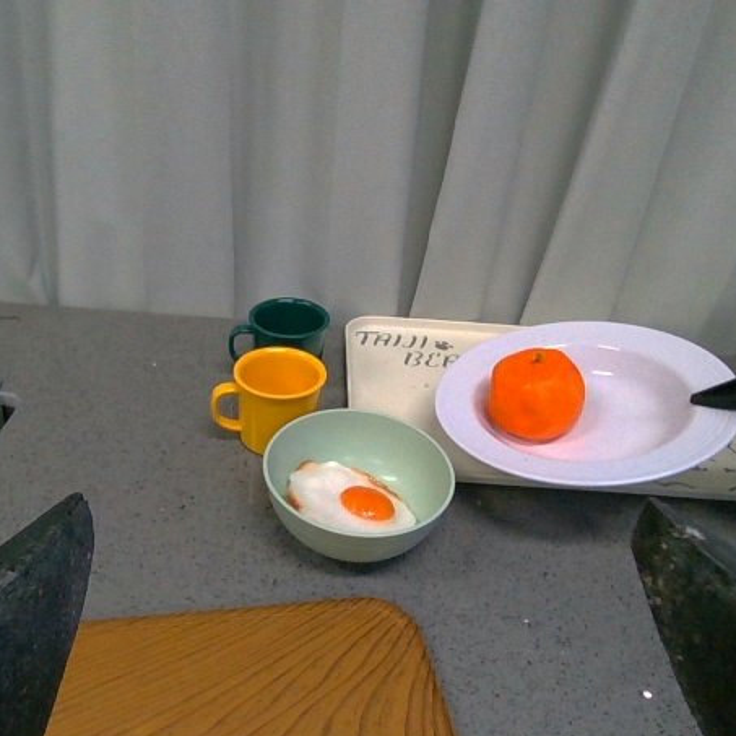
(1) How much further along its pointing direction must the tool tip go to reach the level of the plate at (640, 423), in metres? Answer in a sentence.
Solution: The axial distance from the jaws to the plate at (640, 423) is 0.315 metres.
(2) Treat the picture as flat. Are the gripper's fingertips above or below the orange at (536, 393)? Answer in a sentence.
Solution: In the picture, the gripper's fingertips are below the orange at (536, 393).
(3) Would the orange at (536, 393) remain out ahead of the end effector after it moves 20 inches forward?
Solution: no
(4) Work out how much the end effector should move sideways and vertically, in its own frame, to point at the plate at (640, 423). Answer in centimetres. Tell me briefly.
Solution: Go 23.8 centimetres right and 18.0 centimetres down.
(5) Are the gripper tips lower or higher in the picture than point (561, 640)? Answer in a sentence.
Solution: In the picture, the gripper tips appear higher than point (561, 640).
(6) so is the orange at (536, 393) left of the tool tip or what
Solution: no
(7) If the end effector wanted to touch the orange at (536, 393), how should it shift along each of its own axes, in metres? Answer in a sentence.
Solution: The gripper should go 0.161 metres right, 0.161 metres down and 0.323 metres forward.
